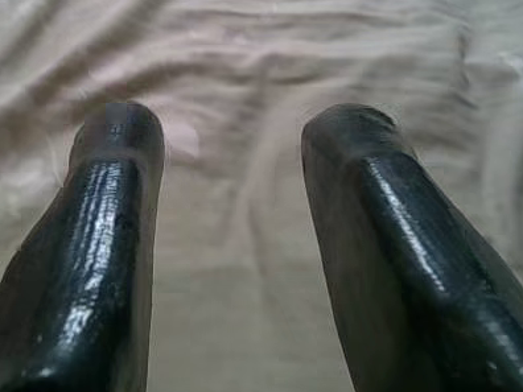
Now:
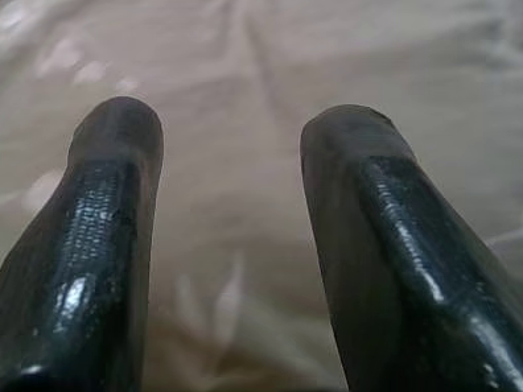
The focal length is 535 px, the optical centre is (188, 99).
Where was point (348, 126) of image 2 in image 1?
on the gripper
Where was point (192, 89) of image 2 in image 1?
[190, 274]
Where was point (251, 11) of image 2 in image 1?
[255, 200]
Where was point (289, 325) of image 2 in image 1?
out of view
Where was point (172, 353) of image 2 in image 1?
out of view
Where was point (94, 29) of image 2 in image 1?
hidden
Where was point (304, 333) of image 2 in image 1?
out of view
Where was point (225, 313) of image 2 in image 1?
out of view
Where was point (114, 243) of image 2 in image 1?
on the gripper
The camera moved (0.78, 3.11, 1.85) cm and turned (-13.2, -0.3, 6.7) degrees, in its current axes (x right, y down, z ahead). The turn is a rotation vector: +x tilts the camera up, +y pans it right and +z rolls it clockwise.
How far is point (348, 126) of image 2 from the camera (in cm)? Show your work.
Match in image 1: it moves with the camera, so can't triangulate
Depth by eye ≈ 8.9 cm
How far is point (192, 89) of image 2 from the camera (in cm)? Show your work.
Match in image 1: (190, 274)
Lens distortion: small
Corrected for the turn = (190, 274) rotated by (13.2, 0.3, -6.7) degrees = (205, 144)
Disparity in y = 144 - 89 = 55 px
Pixels from centre = 144 - 99 = 45 px
Depth = (focal length × move down - pixels from centre × move ahead) / disparity = (535 × 3.11 - 45 × 1.85) / 55 = (1663.85 - 83.25) / 55 = 1580.6 / 55 = 28.7 cm
